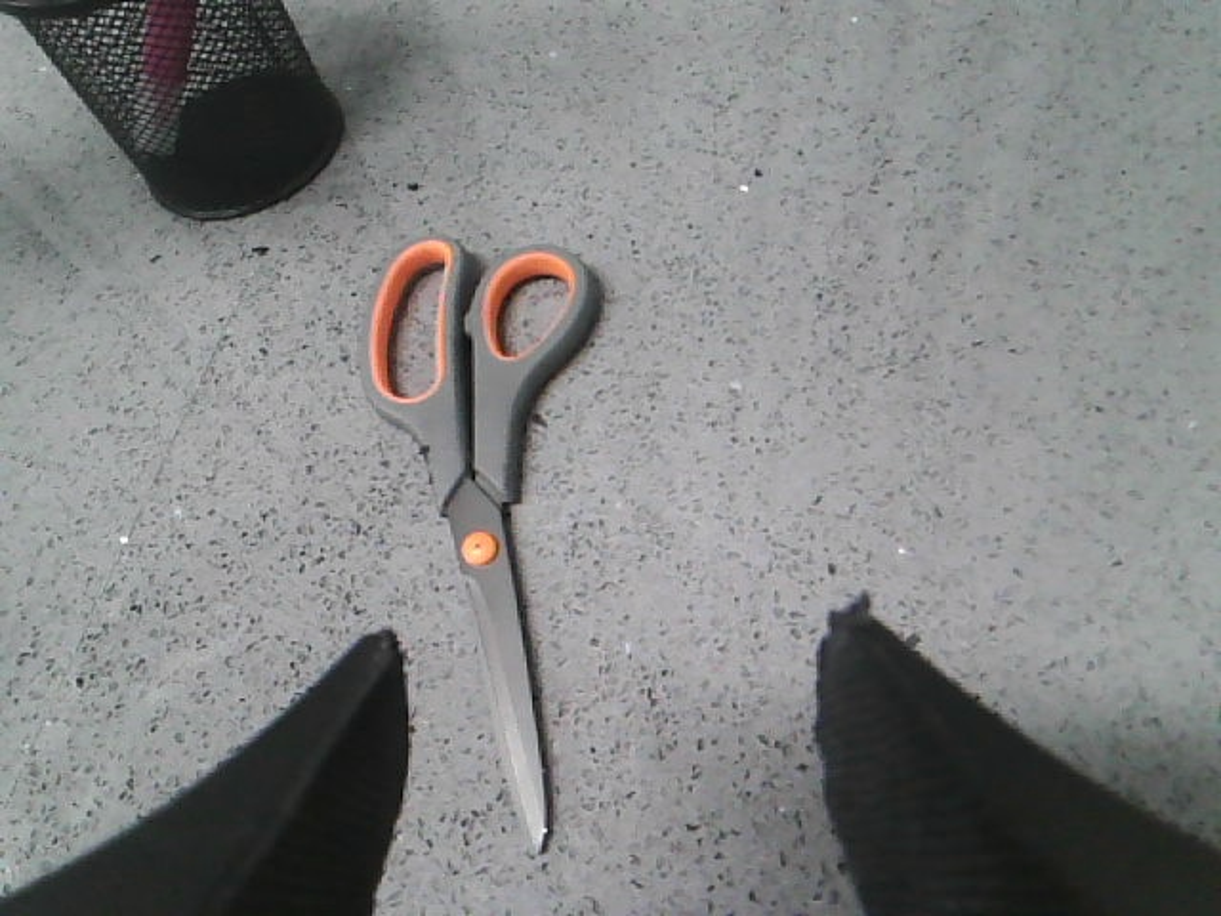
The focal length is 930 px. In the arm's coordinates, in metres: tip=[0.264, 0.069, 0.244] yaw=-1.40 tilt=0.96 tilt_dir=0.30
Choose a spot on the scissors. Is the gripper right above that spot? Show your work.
Scissors: pixel (468, 420)
Spot straight below the gripper: (727, 864)
Offset right in the picture ≈ -0.066 m
Offset up in the picture ≈ 0.127 m
Picture right, in the arm's axes = (cos(yaw), sin(yaw)) = (cos(-1.40), sin(-1.40)) = (0.170, -0.985)
Picture up, in the arm's axes = (-sin(yaw), cos(yaw)) = (0.985, 0.170)
Move = offset right · picture right + offset up · picture up = -0.066 · (0.170, -0.985) + 0.127 · (0.985, 0.170) = (0.114, 0.087) m
New position = tip + move = (0.264, 0.069) + (0.114, 0.087) = (0.378, 0.156) m
Length of the move = √(0.114² + 0.087²) = 0.143 m
Lined up (within 0.02 m)? 0.143 ≥ 0.02, so no
